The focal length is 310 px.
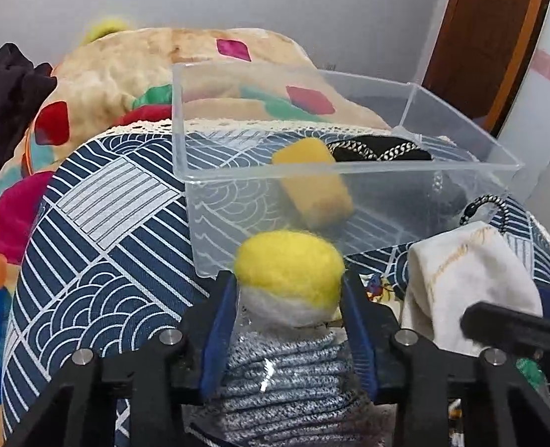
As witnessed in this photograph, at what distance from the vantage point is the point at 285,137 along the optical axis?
291mm

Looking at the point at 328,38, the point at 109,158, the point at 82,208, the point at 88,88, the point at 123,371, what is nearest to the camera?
the point at 123,371

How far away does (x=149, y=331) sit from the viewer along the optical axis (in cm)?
13.6

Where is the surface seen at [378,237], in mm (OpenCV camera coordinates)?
(65, 10, 186)

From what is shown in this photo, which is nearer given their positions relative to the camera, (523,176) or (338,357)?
(338,357)

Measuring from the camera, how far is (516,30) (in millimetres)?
1116

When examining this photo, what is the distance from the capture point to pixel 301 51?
0.780m

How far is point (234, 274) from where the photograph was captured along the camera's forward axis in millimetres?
123

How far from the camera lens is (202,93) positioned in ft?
0.796

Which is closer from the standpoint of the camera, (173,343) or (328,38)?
(173,343)

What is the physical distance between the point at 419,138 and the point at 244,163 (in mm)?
197

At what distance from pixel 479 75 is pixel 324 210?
2.107 meters

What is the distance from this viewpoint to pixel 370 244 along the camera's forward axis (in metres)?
0.190

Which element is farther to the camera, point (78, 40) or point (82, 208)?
point (78, 40)

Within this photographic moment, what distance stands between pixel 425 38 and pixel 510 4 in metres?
0.778

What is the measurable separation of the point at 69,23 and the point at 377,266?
1528 mm

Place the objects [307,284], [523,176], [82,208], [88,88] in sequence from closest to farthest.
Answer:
[307,284], [82,208], [88,88], [523,176]

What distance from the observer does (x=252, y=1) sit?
1.224 metres

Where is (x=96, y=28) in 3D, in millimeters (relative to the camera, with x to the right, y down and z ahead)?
(-829, -859, 998)

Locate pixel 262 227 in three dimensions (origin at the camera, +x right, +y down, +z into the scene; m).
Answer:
(-0.006, 0.002, 0.147)

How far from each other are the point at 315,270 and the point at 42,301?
0.486ft

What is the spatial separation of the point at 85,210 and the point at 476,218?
0.979 feet

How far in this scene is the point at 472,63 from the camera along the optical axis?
151.3cm
